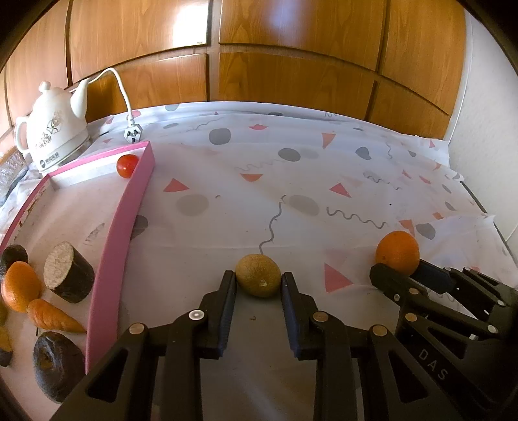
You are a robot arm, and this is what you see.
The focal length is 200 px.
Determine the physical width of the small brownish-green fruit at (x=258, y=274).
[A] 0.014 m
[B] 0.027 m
B
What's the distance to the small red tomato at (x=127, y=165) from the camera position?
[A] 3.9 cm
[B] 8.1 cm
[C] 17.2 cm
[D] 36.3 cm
C
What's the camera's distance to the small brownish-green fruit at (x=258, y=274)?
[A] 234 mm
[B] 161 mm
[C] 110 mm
C
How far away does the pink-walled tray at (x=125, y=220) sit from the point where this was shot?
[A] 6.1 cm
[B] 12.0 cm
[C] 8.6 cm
B
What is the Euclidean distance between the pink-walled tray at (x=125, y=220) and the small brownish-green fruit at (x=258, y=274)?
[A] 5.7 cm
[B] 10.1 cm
B
